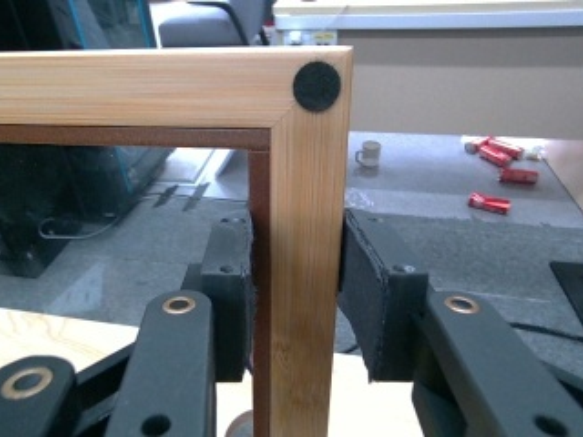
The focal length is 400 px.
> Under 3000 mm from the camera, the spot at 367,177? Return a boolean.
True
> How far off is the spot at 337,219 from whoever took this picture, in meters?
Approx. 0.096 m.
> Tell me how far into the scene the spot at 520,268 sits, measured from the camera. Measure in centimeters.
Approx. 133.4 cm.
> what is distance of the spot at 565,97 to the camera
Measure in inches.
Approx. 50.1 in.
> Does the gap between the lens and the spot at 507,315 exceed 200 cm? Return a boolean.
False
